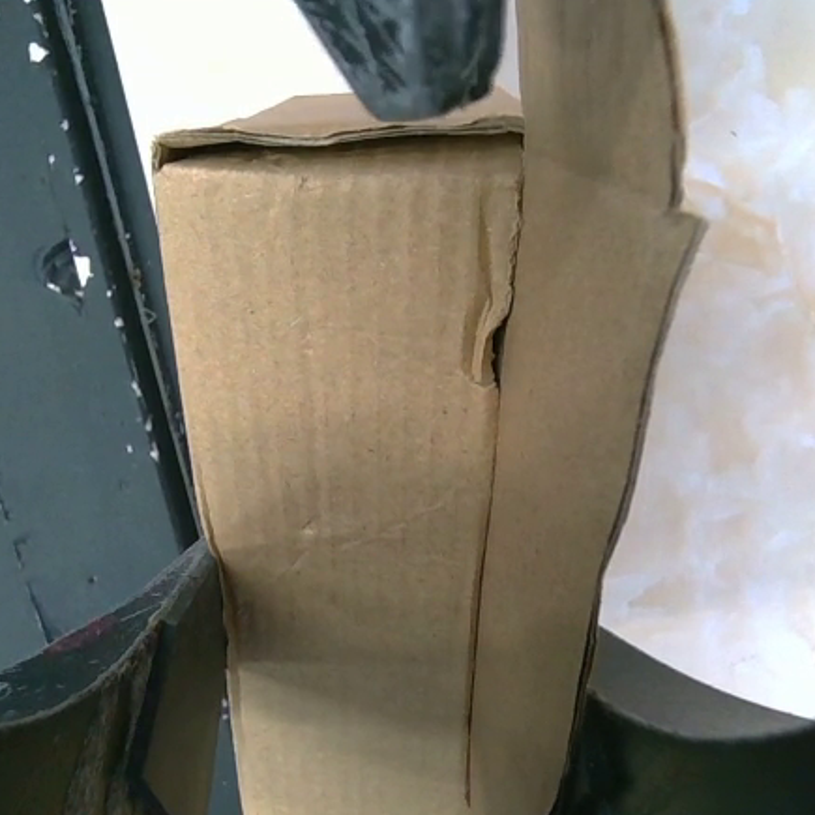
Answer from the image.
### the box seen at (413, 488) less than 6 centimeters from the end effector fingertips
Yes

